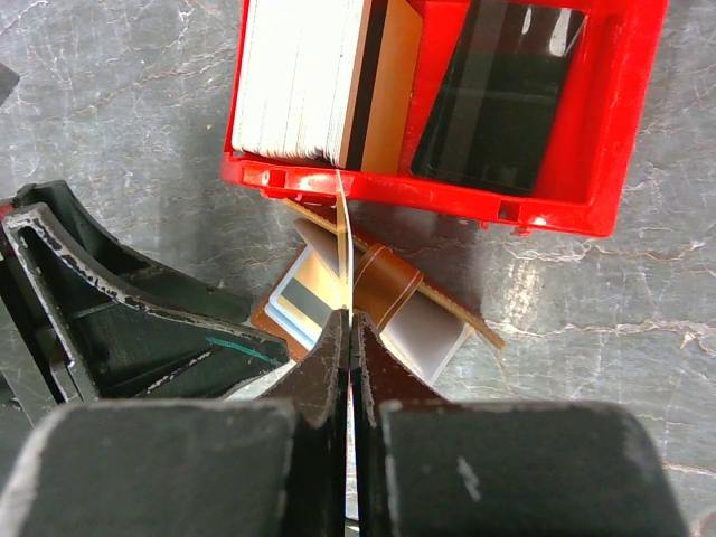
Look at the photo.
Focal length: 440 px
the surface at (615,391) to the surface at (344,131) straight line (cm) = 18.7
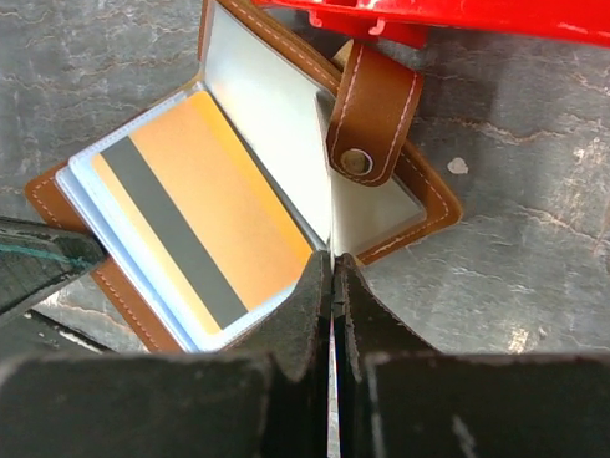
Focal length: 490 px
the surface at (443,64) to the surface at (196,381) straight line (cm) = 16.3
